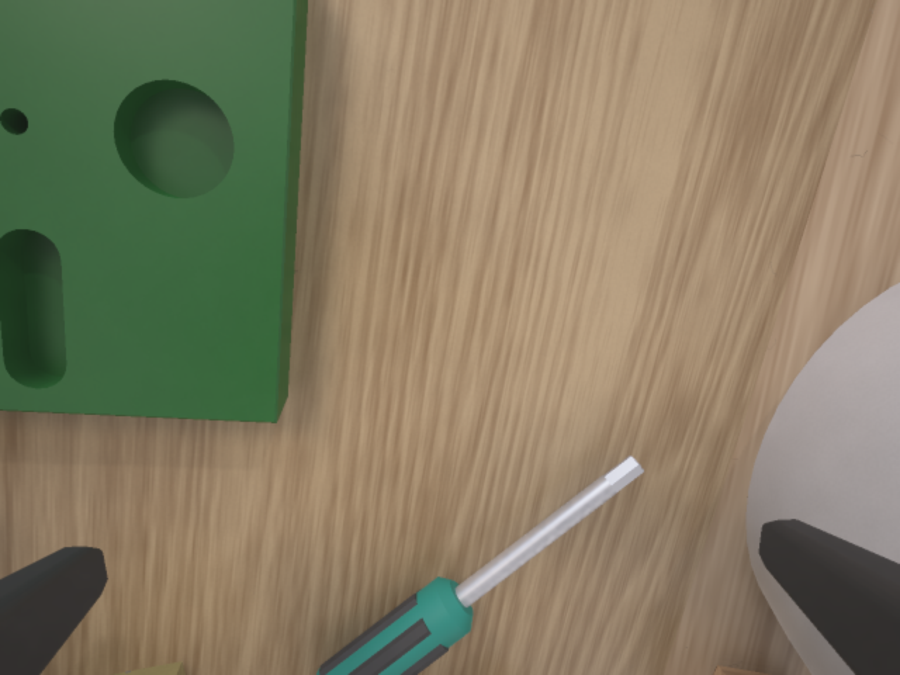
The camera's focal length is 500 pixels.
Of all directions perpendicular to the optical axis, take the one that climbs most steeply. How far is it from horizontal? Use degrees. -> 17°.
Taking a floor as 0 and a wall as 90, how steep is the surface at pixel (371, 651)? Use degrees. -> 68°.
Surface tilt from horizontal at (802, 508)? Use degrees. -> 79°.
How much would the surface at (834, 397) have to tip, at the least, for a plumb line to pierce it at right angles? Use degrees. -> 77°.
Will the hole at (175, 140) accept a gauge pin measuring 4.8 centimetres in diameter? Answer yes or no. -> No.
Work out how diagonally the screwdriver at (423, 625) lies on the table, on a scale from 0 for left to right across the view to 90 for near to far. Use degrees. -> 37°.
